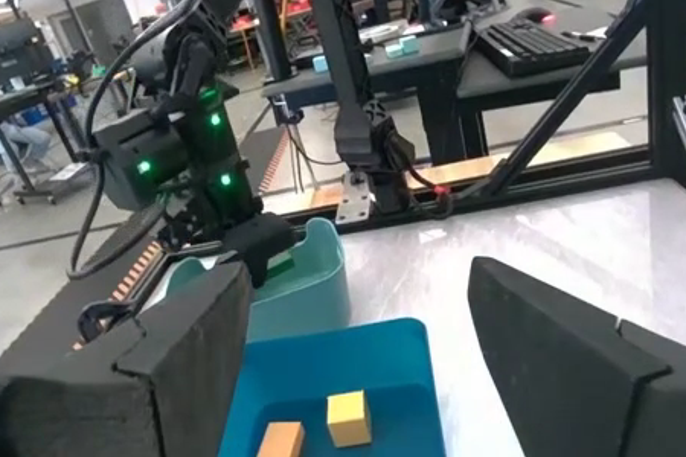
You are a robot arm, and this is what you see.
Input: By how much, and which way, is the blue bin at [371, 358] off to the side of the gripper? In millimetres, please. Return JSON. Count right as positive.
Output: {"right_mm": 38}
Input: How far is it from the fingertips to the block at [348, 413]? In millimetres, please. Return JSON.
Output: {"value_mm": 334}
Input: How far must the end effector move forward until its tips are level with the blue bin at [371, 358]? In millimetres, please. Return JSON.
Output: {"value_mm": 274}
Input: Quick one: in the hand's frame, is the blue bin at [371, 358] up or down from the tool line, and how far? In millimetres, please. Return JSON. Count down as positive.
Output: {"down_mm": 243}
